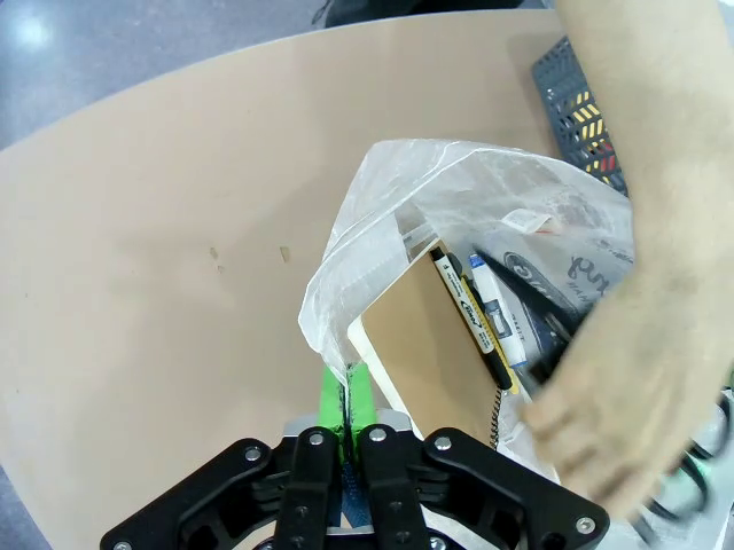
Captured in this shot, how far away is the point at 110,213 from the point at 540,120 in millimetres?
422

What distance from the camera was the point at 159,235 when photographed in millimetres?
316

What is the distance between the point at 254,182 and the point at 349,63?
0.464 feet

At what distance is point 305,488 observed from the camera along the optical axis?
0.272 ft

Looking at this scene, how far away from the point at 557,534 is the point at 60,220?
399mm

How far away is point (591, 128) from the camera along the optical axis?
32.4 centimetres

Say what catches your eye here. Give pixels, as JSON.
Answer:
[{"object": "tan spiral notebook", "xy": [424, 354]}, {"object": "yellow-and-black marker", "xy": [471, 321]}]

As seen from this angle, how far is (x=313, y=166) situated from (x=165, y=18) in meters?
1.274

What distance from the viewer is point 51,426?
29.3 centimetres

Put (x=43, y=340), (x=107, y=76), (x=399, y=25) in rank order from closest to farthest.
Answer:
(x=43, y=340)
(x=399, y=25)
(x=107, y=76)

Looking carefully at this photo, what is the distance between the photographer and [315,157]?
342 millimetres

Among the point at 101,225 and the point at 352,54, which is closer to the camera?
the point at 101,225

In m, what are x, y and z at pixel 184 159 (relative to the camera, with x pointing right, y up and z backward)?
(-0.154, 0.102, -0.319)

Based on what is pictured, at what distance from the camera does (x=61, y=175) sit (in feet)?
0.962

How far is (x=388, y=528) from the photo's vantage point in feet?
0.232

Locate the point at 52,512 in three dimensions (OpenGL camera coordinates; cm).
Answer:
(-32.3, -23.9, -28.8)

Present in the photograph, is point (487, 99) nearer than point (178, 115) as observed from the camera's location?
No

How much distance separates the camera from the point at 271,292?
337mm
